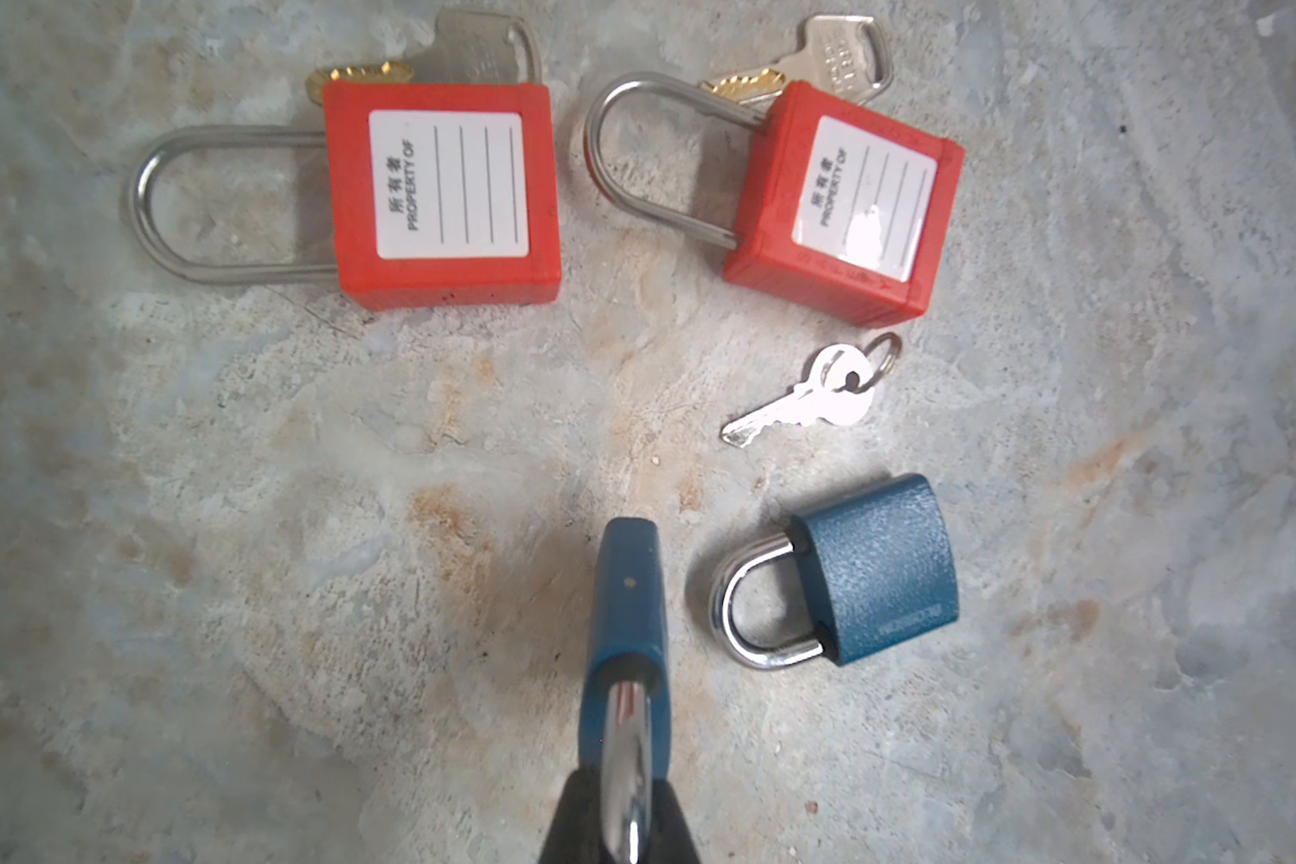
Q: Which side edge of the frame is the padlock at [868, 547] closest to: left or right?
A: right
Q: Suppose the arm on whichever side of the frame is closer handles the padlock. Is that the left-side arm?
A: no
